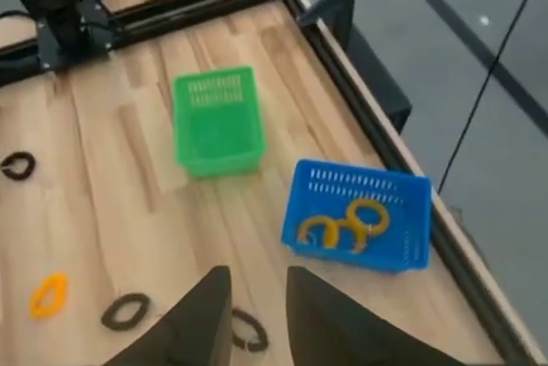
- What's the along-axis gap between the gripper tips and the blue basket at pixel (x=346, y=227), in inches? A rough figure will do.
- 15 in
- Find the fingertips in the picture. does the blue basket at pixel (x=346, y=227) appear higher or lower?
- higher
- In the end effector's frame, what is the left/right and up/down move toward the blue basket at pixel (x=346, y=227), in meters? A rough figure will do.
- 0.14 m right; 0.14 m down
